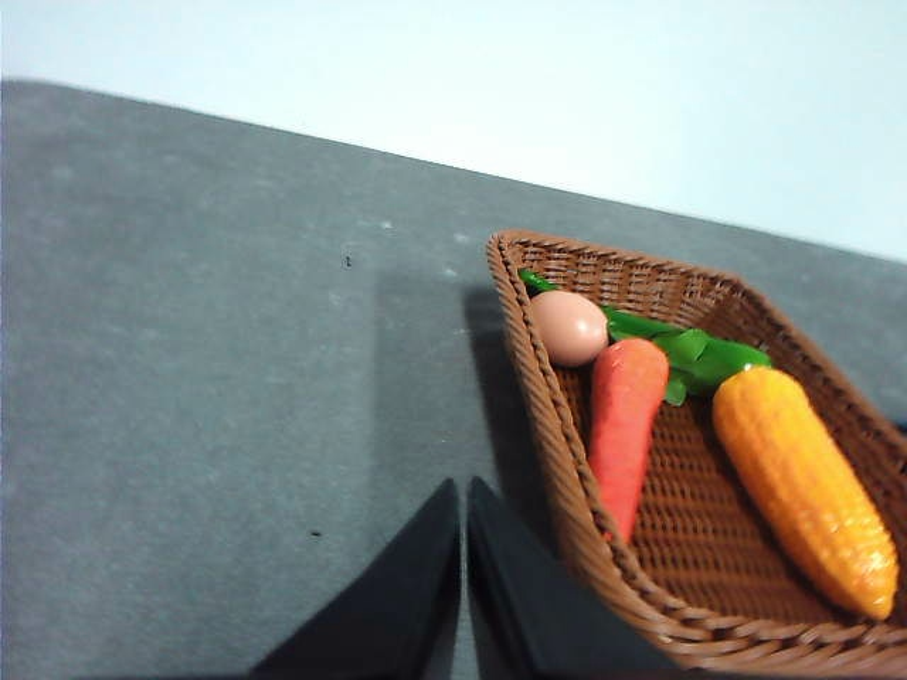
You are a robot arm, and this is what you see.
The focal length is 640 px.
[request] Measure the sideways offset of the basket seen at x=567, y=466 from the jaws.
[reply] Right: 3.7 cm.
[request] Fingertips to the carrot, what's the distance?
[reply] 19.7 cm.
